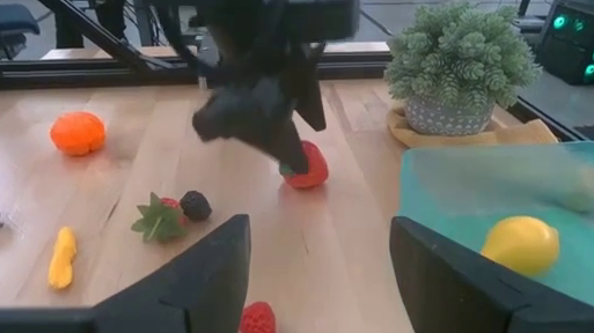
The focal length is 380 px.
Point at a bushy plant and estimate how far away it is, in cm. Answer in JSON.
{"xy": [463, 65], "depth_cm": 35.3}
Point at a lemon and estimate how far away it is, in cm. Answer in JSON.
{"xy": [522, 241], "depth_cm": 25.8}
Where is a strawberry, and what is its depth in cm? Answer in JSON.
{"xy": [257, 320], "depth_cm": 22.9}
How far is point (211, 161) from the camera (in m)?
0.401
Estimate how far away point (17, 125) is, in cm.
45.5
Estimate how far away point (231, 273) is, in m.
0.081
